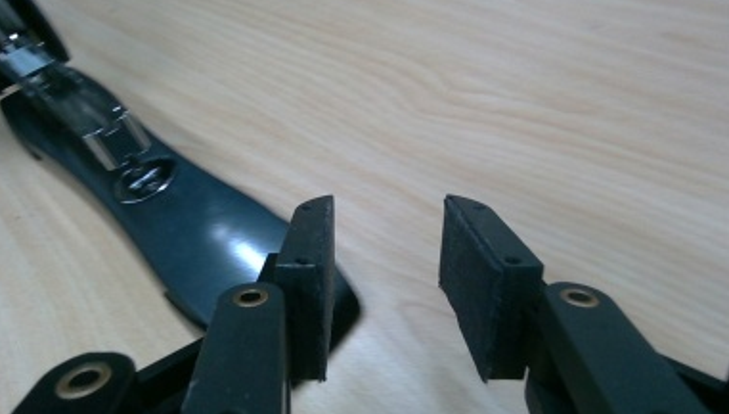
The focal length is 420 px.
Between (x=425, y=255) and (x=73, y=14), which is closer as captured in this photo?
(x=425, y=255)

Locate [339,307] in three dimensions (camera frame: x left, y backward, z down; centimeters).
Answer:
(0.8, -13.9, 3.4)

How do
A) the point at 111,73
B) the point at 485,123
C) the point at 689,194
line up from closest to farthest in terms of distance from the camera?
the point at 689,194
the point at 485,123
the point at 111,73

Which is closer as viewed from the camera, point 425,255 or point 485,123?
point 425,255

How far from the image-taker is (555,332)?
0.06 m

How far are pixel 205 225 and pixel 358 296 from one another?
0.07 metres

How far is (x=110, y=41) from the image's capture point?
0.975 ft

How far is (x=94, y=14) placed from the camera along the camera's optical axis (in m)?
0.33

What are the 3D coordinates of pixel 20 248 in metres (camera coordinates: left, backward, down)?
(0.153, -0.179, 0.018)

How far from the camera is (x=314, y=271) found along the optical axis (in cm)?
7.3

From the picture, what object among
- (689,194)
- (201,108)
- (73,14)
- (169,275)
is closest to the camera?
(169,275)

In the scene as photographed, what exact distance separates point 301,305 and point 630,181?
159mm

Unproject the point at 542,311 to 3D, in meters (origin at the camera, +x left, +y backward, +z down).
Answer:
(-0.029, -0.070, 0.017)

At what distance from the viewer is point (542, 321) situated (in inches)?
2.72

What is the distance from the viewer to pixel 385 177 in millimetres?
187

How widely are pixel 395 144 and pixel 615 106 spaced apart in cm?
10.9

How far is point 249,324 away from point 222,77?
8.84 inches

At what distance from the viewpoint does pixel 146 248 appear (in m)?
0.15

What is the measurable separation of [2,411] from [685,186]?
0.26 m

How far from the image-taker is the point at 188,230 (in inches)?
6.20

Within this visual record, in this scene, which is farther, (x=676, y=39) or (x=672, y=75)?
(x=676, y=39)

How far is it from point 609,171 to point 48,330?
0.23 m

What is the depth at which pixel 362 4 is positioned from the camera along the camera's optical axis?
11.62 inches
